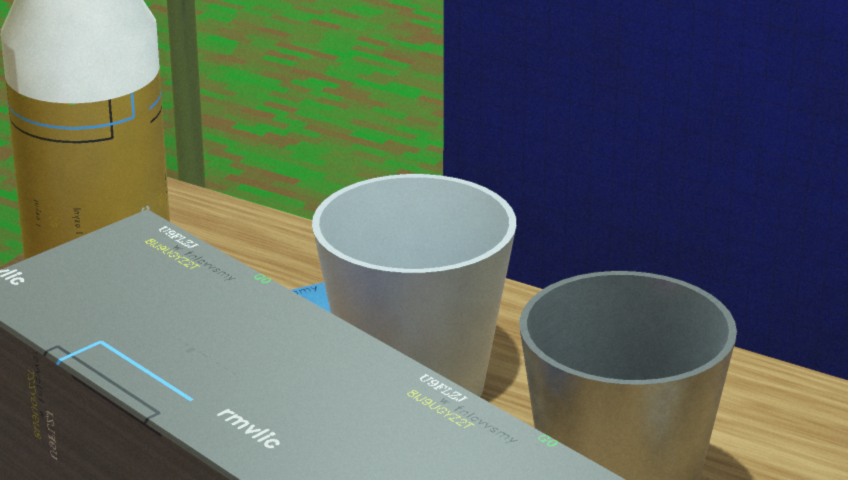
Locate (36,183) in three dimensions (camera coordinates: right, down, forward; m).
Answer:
(-0.174, -0.025, 0.994)

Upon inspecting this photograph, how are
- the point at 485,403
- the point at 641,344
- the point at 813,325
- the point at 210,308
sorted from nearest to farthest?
the point at 485,403 < the point at 210,308 < the point at 641,344 < the point at 813,325

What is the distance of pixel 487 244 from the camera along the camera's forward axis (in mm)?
984

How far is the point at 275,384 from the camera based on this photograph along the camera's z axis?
462 millimetres

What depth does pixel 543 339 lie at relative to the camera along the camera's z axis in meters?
0.90

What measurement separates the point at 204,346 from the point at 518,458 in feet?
0.26

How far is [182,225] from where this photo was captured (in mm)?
1129

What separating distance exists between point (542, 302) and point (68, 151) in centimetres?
23.1

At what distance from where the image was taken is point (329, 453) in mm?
440

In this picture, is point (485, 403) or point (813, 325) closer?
point (485, 403)

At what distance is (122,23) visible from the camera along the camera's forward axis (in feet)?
3.17

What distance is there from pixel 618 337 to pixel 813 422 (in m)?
0.11

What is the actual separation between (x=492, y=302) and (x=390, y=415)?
502 mm

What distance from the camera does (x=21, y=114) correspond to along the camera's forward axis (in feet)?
3.22

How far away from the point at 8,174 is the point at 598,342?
1806 millimetres

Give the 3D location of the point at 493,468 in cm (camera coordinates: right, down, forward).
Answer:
(1.4, 4.5, 43.5)

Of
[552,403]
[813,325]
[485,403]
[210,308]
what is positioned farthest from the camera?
[813,325]

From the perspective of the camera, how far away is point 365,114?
276.8 cm

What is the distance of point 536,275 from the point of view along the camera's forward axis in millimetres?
1498

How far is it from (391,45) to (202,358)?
8.190 feet

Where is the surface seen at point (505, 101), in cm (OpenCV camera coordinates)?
(5.3, -9.1, 144.9)

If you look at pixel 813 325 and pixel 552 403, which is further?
pixel 813 325
